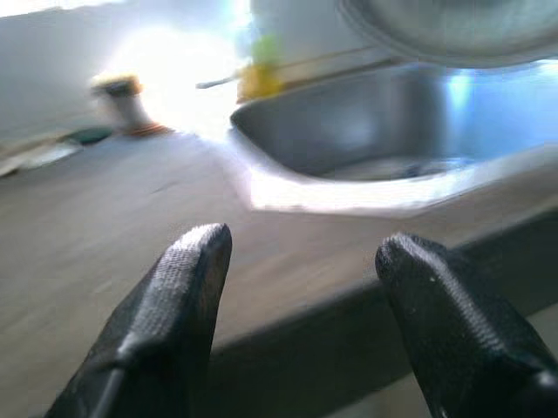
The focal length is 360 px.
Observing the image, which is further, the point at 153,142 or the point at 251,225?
the point at 153,142

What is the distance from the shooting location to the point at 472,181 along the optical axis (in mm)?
191

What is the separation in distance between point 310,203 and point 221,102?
14.51 inches

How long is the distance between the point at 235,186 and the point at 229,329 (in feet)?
0.42

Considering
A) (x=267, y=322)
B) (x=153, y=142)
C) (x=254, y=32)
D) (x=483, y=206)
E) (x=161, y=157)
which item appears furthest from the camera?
(x=254, y=32)

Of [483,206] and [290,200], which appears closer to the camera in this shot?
[483,206]

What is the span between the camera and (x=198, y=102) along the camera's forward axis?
1.713ft

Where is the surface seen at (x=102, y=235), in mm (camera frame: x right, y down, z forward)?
(-106, 16, 204)

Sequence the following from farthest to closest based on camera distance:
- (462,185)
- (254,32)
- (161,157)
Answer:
(254,32)
(161,157)
(462,185)

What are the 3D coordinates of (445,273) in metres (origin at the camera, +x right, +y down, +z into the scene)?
(0.033, 0.013, 0.072)

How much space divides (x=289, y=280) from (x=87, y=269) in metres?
0.10

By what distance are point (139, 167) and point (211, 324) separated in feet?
0.84

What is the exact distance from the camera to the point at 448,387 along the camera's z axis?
0.218 feet

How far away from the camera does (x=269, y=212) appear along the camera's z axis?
197 mm

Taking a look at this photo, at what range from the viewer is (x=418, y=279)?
3.15 inches

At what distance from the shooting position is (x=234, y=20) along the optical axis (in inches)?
23.33

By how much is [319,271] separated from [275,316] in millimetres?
29

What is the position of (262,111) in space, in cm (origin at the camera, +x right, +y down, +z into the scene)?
(-2.8, -12.3, 44.8)

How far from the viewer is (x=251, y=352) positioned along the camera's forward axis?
122mm

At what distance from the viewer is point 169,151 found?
0.33 metres

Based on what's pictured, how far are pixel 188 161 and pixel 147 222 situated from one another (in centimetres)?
10.2

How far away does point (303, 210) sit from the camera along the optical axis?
0.631 ft

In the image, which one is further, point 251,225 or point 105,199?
point 105,199
